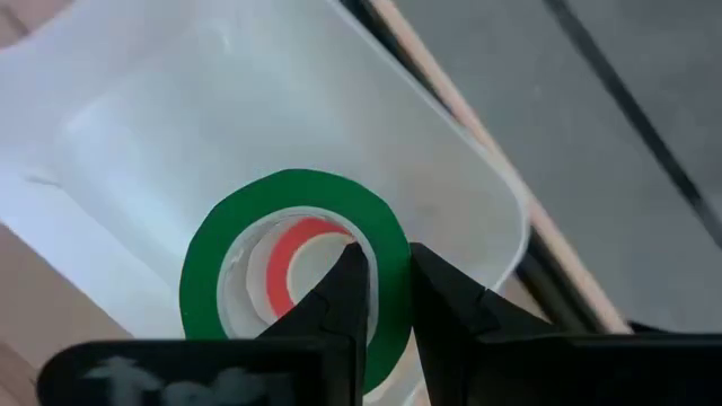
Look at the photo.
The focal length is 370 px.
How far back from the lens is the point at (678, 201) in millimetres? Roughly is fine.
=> 585 millimetres
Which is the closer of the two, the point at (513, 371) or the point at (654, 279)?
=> the point at (513, 371)
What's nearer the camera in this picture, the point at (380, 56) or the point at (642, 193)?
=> the point at (380, 56)
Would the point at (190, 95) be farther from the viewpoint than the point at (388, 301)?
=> yes
